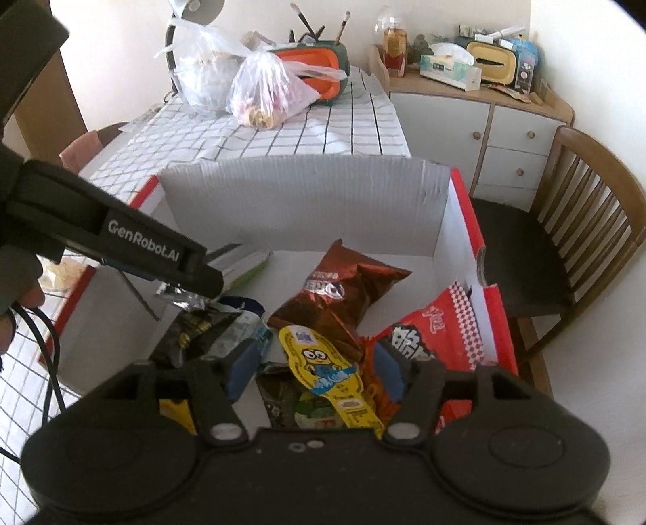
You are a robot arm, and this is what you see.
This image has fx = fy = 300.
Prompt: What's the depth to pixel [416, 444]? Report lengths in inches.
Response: About 2.0 inches.

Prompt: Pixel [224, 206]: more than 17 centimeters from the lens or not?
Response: Yep.

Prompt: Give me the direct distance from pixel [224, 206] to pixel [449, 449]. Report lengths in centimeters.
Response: About 27.8 centimeters.

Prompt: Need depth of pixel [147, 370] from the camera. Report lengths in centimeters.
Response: About 7.7 centimeters.

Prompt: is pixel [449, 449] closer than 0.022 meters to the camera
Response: Nope.

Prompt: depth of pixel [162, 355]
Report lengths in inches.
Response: About 7.8 inches.

